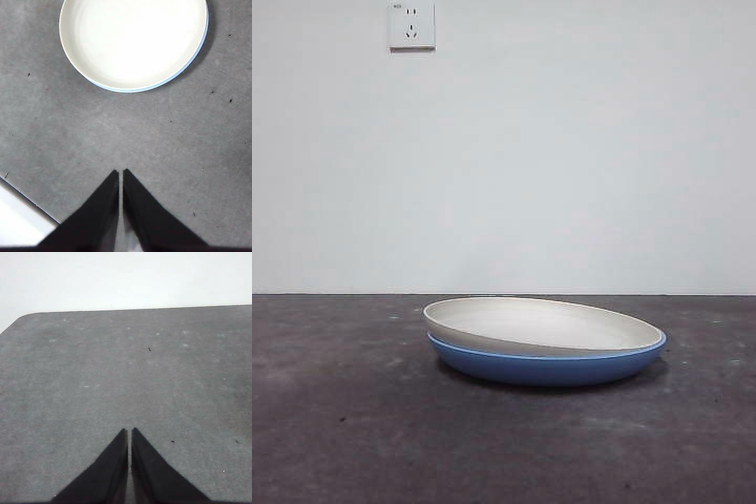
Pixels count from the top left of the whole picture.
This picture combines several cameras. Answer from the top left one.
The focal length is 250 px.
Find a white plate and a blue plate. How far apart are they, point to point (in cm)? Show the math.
White plate: at (133, 34), depth ≈ 36.6 cm
Blue plate: at (201, 39), depth ≈ 31.7 cm
Offset across the image ≈ 8.6 cm
Depth offset = 36.6 - 31.7 = 4.9 cm
Distance = √(offset across the image² + depth offset²) = √(8.6² + 4.9²) = 9.9 cm
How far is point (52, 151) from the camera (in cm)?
36.3
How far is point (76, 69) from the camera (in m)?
0.385
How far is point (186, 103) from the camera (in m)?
0.331
